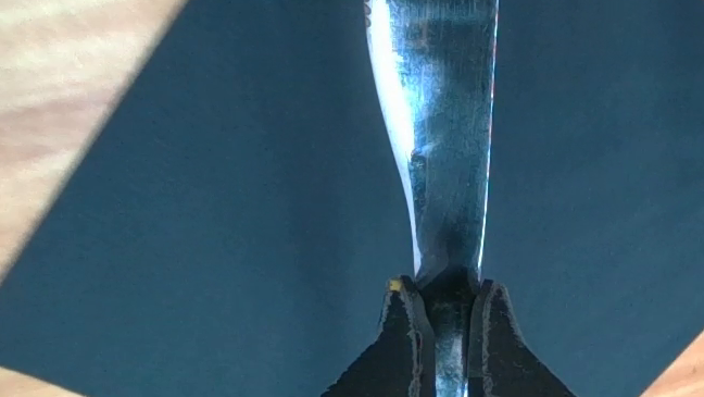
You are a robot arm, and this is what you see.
From where the picture was taken, the napkin located at (227, 221) is about 20.0 centimeters away.
The camera sees the knife located at (441, 58) at a depth of 12.2 centimeters.
Between the spot at pixel (138, 90) and the spot at pixel (700, 169), the one lying at greater depth is the spot at pixel (700, 169).
Of the spot at pixel (641, 388) and the spot at pixel (100, 70), the one sitting further away is the spot at pixel (641, 388).
The z-distance from the camera to the spot at pixel (348, 223) is 20.5 centimeters.
The distance from the camera to the spot at pixel (565, 44) is 18.9 centimeters.
The camera sees the spot at pixel (287, 361) at a depth of 22.2 centimeters.
